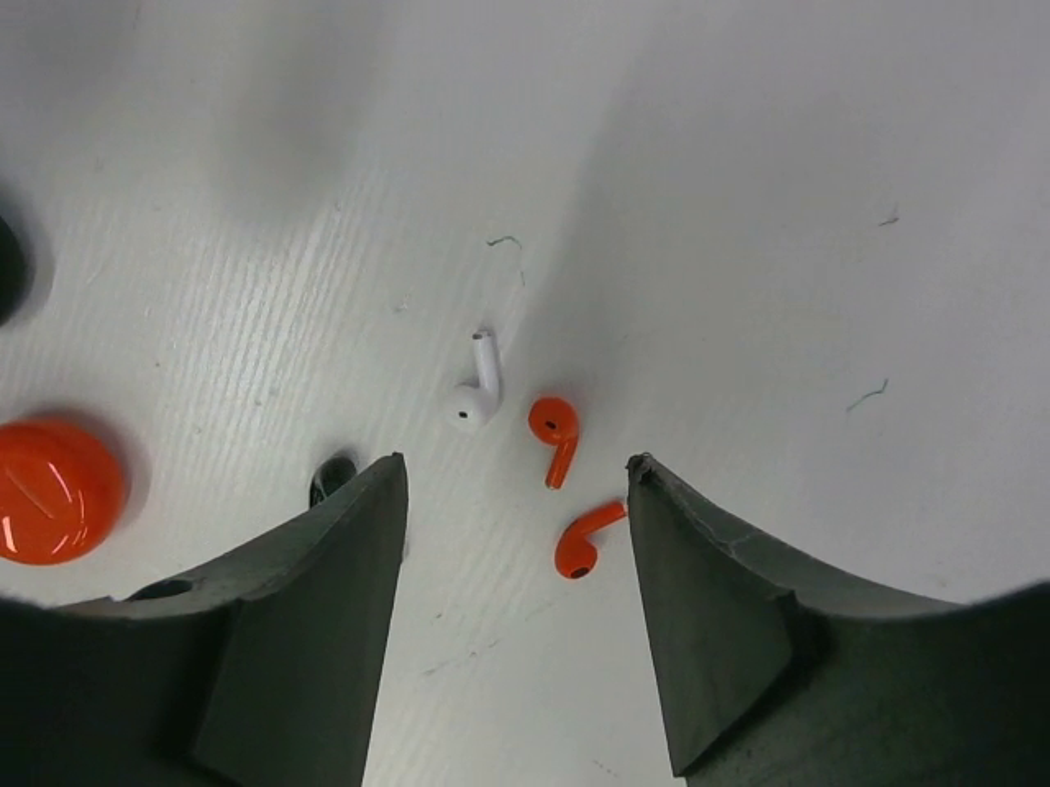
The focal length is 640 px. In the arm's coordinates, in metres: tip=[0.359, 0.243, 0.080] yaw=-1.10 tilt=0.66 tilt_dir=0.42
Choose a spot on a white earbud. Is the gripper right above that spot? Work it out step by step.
White earbud: at (471, 405)
Where the gripper would land: (511, 399)
Error right in the image ≈ -0.013 m
Error up in the image ≈ -0.001 m
Image right, in the arm's axes = (cos(yaw), sin(yaw)) = (cos(-1.10), sin(-1.10)) = (0.454, -0.891)
Image up, in the arm's axes = (-sin(yaw), cos(yaw)) = (0.891, 0.454)
Move = error right × image right + error up × image up = -0.013 × (0.454, -0.891) + (-0.001) × (0.891, 0.454) = (-0.007, 0.011) m
Target = tip + move = (0.359, 0.243) + (-0.007, 0.011) = (0.352, 0.254) m
Length of the move = √((-0.007)² + 0.011²) = 0.013 m
Lined up (within 0.02 m)? 0.013 < 0.02, so yes
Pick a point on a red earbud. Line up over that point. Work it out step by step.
Red earbud: at (575, 556)
Where the gripper would land: (511, 399)
Error right in the image ≈ 0.022 m
Error up in the image ≈ -0.054 m
Image right, in the arm's axes = (cos(yaw), sin(yaw)) = (cos(-1.10), sin(-1.10)) = (0.454, -0.891)
Image up, in the arm's axes = (-sin(yaw), cos(yaw)) = (0.891, 0.454)
Move = error right × image right + error up × image up = 0.022 × (0.454, -0.891) + (-0.054) × (0.891, 0.454) = (-0.038, -0.044) m
Target = tip + move = (0.359, 0.243) + (-0.038, -0.044) = (0.321, 0.199) m
Length of the move = √((-0.038)² + (-0.044)²) = 0.058 m
Lined up to begin with (within 0.02 m)? 0.058 ≥ 0.02, so no
